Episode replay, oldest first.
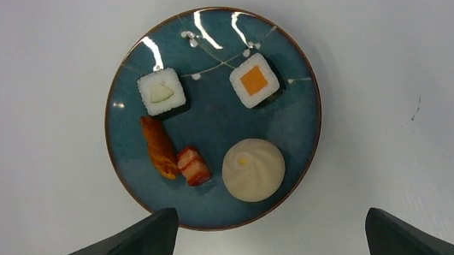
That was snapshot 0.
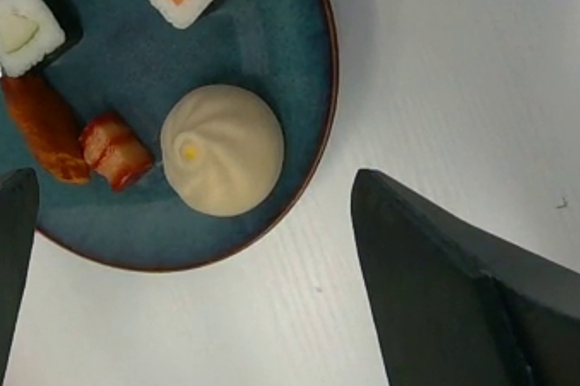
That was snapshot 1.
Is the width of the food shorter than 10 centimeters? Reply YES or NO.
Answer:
YES.
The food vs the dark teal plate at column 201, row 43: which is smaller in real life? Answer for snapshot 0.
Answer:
The food.
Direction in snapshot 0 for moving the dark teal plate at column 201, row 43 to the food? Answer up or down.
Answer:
Down.
